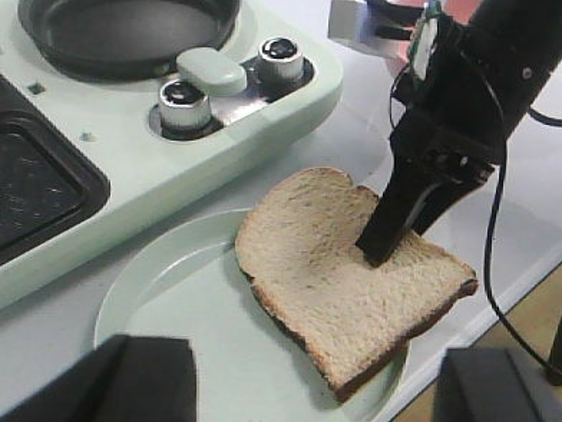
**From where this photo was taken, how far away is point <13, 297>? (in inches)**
~16.6 in.

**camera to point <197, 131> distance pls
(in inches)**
~18.7 in.

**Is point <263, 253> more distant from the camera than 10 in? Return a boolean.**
True

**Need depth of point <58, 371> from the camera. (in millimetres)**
~424 mm.

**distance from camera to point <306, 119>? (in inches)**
~20.2 in.

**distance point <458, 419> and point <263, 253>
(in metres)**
~0.350 m.

